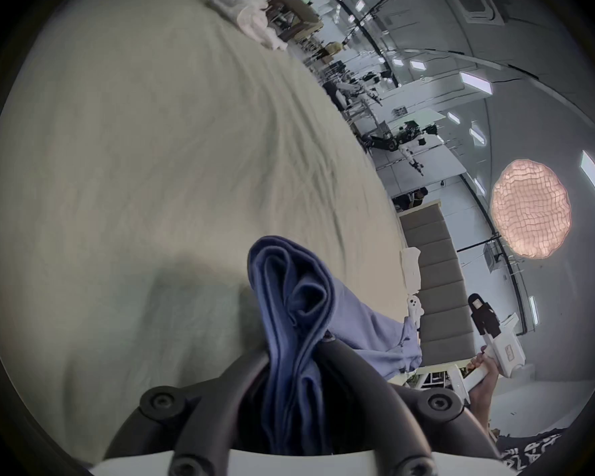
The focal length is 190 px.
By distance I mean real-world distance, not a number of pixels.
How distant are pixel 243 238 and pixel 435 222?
4.751 ft

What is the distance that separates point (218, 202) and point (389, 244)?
2.308 feet

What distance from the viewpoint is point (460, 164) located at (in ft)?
7.231

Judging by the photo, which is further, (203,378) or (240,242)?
(240,242)

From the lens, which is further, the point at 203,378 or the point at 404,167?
the point at 404,167

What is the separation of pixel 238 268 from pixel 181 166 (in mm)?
92

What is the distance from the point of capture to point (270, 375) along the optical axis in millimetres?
68

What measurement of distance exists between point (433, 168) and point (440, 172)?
0.595 feet

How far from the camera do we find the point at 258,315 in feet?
0.450

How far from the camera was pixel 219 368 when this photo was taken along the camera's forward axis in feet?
0.333

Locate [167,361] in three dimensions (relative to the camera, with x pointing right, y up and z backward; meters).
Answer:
(-0.077, -0.071, -0.078)

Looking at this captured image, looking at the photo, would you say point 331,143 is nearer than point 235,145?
No

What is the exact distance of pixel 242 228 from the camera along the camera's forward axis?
0.512 ft

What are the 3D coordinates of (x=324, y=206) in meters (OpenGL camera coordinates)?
(0.042, 0.050, -0.296)

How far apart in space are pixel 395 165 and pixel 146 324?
13.209 ft

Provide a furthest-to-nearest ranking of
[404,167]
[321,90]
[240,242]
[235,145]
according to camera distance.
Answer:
[404,167], [321,90], [235,145], [240,242]

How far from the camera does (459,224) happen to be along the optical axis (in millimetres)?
5751

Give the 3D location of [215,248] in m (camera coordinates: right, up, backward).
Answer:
(-0.060, -0.007, -0.130)

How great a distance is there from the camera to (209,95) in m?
0.156

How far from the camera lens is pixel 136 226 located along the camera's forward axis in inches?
3.42

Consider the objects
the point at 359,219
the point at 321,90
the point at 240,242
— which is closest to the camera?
the point at 240,242

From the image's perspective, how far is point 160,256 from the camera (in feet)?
0.317
